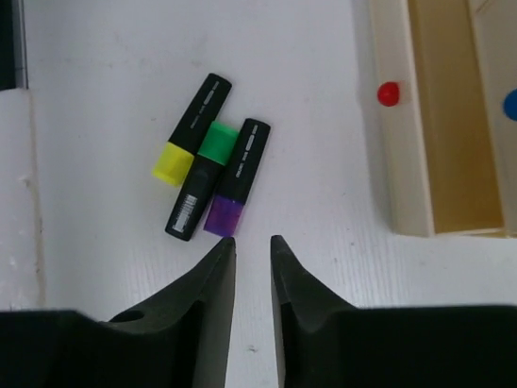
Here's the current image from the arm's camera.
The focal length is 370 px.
**Question:** How long is the highlighter near (173, 165) in actual size?
**Answer:** 4.0 inches

**Question:** I'm curious how wide the green cap is.
**Answer:** 1.0 inches

**Question:** Do you know how wide the highlighter near (173, 165) is?
**Answer:** 0.9 inches

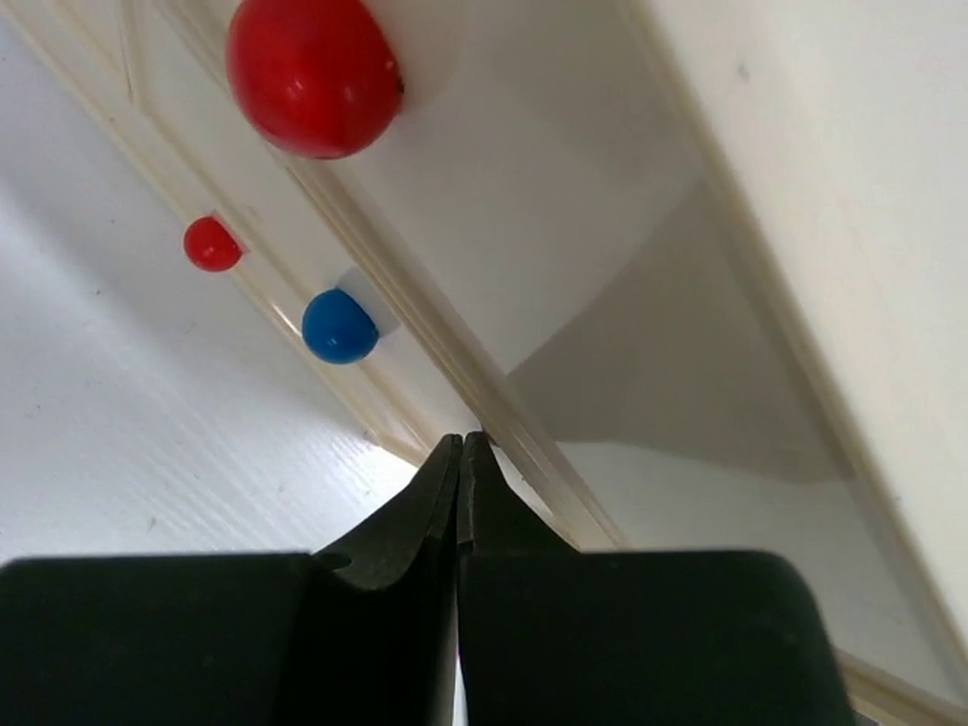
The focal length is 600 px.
**Question:** I'm curious how wide the blue knob is.
**Answer:** 0.7 inches

